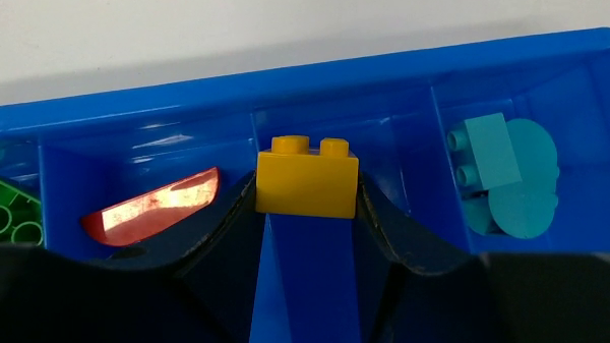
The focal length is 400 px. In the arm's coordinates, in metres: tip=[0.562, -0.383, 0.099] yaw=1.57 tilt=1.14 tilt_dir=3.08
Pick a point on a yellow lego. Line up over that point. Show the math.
Yellow lego: at (305, 180)
Spot straight below the gripper: (308, 177)
Error right in the image ≈ -0.003 m
Error up in the image ≈ -0.005 m
Image right, in the arm's axes = (cos(yaw), sin(yaw)) = (cos(1.57), sin(1.57)) = (0.001, 1.000)
Image up, in the arm's axes = (-sin(yaw), cos(yaw)) = (-1.000, 0.001)
Move = error right · image right + error up · image up = -0.003 · (0.001, 1.000) + (-0.005) · (-1.000, 0.001) = (0.005, -0.003) m
Goal = tip + move = (0.562, -0.383) + (0.005, -0.003) = (0.567, -0.386) m
Distance to move = √(0.005² + (-0.003)²) = 0.006 m
Lined up before moving (within 0.02 m)? 0.006 < 0.02, so yes
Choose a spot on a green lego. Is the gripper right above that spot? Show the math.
Green lego: at (20, 211)
Spot straight below the gripper: (308, 177)
Error right in the image ≈ -0.126 m
Error up in the image ≈ -0.013 m
Image right, in the arm's axes = (cos(yaw), sin(yaw)) = (cos(1.57), sin(1.57)) = (0.001, 1.000)
Image up, in the arm's axes = (-sin(yaw), cos(yaw)) = (-1.000, 0.001)
Move = error right · image right + error up · image up = -0.126 · (0.001, 1.000) + (-0.013) · (-1.000, 0.001) = (0.013, -0.126) m
Goal = tip + move = (0.562, -0.383) + (0.013, -0.126) = (0.575, -0.509) m
Distance to move = √(0.013² + (-0.126)²) = 0.127 m
Lined up (within 0.02 m)? 0.127 ≥ 0.02, so no
